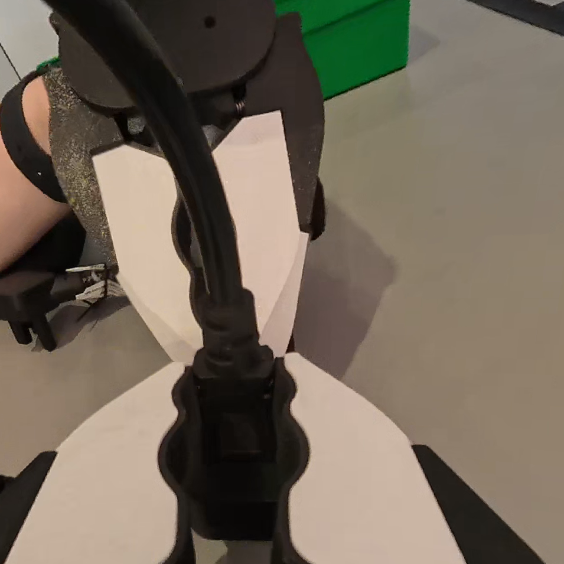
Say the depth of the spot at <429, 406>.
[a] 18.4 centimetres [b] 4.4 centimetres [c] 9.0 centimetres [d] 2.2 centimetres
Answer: a
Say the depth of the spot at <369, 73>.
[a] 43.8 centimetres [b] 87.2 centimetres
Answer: a
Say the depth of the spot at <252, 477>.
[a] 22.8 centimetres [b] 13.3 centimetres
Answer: b
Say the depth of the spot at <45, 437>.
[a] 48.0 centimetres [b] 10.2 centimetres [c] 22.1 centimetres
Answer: c
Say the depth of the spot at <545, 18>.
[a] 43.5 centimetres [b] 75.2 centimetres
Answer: a
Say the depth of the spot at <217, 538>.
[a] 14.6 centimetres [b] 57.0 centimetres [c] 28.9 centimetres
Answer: a
